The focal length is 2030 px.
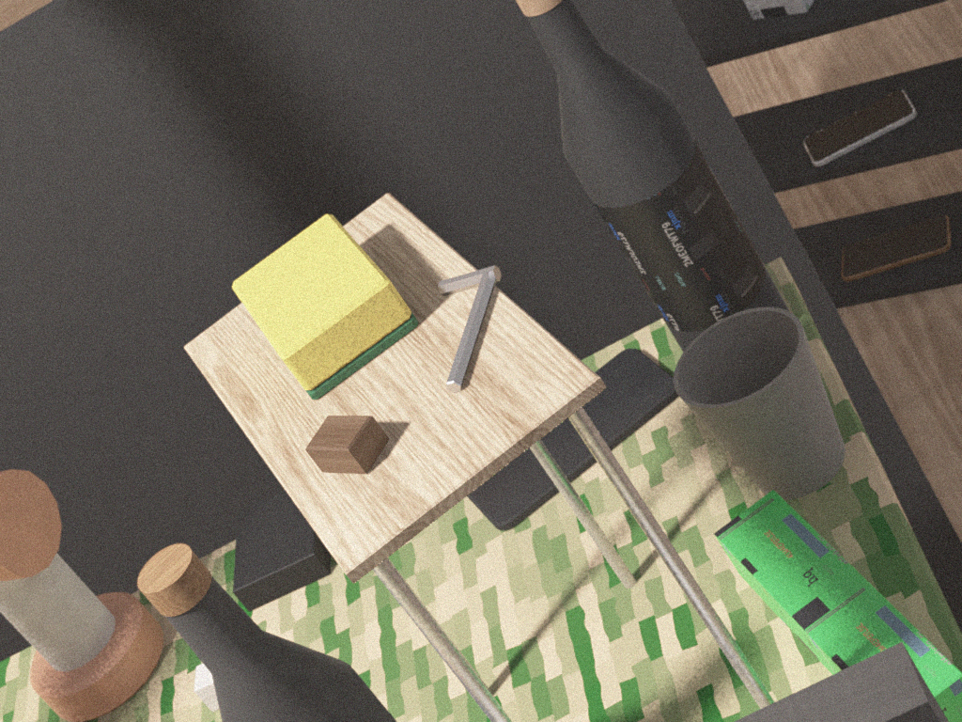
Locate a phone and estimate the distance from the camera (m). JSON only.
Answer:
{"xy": [612, 417], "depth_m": 1.362}

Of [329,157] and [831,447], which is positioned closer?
[831,447]

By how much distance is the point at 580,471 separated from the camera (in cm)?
134.5

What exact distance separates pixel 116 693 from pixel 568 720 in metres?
0.38

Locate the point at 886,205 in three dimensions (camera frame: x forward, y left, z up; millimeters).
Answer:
(2858, -571, 219)

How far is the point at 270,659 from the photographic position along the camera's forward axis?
97.0 centimetres

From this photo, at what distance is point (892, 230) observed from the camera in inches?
109.49

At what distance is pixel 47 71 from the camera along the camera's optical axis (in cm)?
163.1

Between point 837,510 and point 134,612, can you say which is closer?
point 837,510

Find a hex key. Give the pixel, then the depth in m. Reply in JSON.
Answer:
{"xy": [473, 318], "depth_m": 0.958}

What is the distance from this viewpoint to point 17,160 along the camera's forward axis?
1671 millimetres

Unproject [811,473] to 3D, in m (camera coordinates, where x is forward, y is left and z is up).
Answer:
(1.212, -0.197, -0.067)

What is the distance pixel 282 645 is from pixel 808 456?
0.38m

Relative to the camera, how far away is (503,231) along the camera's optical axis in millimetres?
1762

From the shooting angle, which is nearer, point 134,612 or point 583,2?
point 134,612

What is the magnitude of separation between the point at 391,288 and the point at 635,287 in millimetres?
853

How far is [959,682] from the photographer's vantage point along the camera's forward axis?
3.324ft

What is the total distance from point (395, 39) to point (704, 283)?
459mm

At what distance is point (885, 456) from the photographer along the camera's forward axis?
76.68 inches
